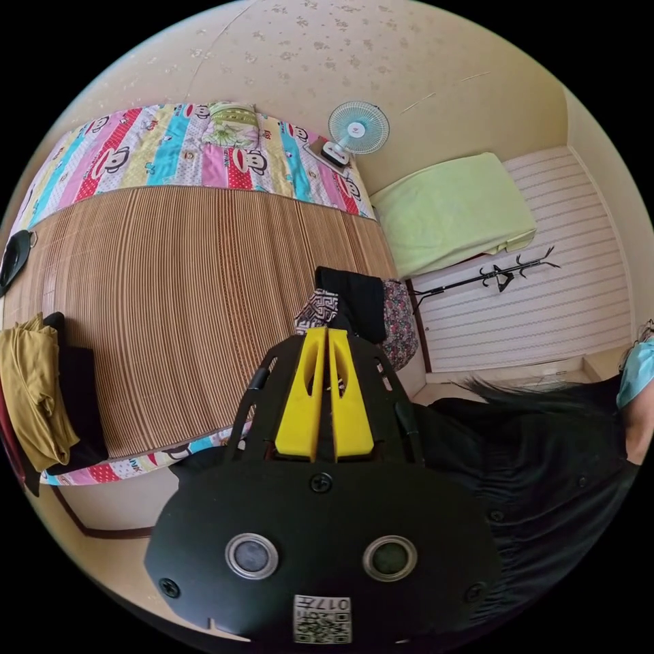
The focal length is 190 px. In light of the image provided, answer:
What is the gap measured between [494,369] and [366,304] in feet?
7.884

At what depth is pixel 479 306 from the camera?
206.1 cm

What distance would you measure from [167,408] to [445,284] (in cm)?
296.5

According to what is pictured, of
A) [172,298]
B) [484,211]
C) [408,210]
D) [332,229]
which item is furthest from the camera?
[408,210]

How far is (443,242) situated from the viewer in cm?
186.0

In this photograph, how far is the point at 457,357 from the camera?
242.2 centimetres

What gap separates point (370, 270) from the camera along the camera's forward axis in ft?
3.796

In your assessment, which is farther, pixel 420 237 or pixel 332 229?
pixel 420 237

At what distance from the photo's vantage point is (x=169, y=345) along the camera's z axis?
1.566 ft

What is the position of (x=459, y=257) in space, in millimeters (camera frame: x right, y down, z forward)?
(1547, -910, 1893)

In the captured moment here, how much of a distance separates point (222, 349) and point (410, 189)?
2667mm

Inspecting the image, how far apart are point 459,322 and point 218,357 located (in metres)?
2.790

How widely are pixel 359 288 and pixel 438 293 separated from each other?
79.16 inches

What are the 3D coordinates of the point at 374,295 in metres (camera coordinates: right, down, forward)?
(0.243, -0.215, 1.044)

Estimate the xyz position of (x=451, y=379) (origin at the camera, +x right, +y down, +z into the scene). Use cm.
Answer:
(176.8, 66.7, 244.2)

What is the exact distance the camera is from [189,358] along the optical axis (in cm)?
51.3

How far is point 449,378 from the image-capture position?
2460 mm

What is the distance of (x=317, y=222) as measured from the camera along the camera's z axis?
94.8 cm

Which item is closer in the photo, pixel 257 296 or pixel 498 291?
pixel 257 296

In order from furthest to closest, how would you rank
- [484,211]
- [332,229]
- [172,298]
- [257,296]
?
[484,211]
[332,229]
[257,296]
[172,298]

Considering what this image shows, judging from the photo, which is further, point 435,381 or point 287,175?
point 435,381

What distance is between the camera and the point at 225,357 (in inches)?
23.30

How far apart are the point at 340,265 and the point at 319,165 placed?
83.6cm
